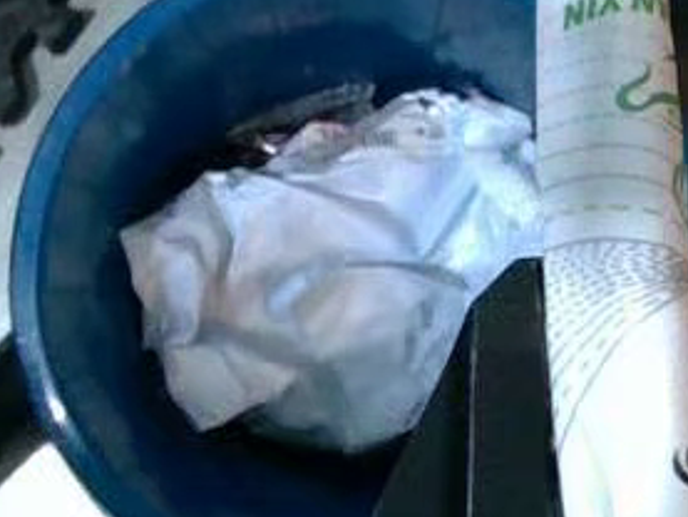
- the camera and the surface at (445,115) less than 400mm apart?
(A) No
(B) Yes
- (A)
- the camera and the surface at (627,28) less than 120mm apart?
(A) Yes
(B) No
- (A)
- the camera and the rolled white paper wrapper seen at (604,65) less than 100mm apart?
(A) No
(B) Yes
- (B)
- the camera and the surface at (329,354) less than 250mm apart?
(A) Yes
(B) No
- (B)
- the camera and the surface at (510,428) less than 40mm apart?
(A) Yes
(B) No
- (B)
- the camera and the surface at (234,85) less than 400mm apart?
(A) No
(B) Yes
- (A)
